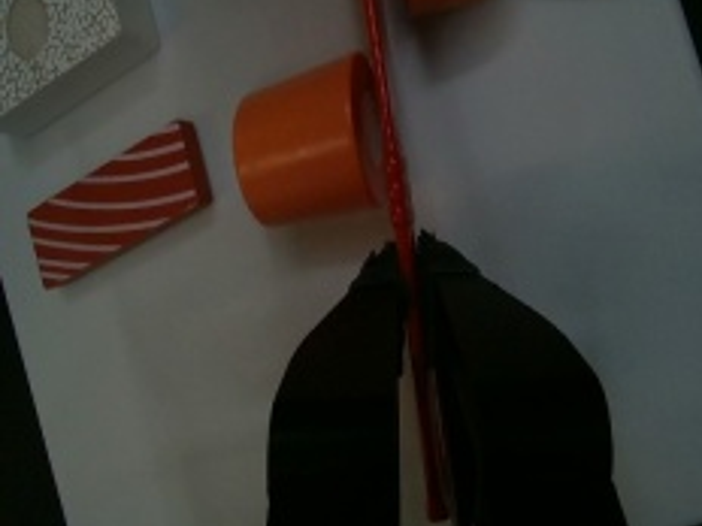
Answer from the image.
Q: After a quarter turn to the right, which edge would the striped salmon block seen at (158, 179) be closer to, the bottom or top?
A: Top.
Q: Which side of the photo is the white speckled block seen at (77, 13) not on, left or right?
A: Right.
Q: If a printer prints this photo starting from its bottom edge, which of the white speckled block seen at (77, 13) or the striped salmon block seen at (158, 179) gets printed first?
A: The striped salmon block.
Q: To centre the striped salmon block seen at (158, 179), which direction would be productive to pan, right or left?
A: Left.
